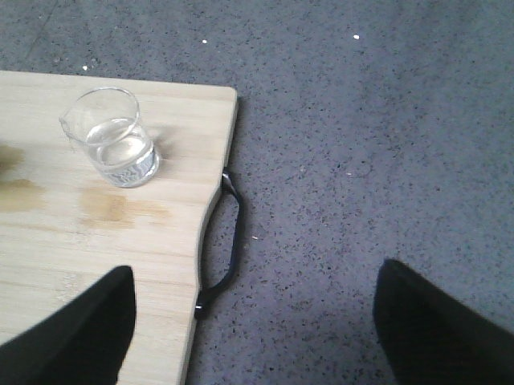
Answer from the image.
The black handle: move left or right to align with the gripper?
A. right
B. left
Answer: A. right
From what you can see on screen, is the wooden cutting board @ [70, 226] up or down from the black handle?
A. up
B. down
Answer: A. up
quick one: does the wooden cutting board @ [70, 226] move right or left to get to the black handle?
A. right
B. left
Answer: A. right
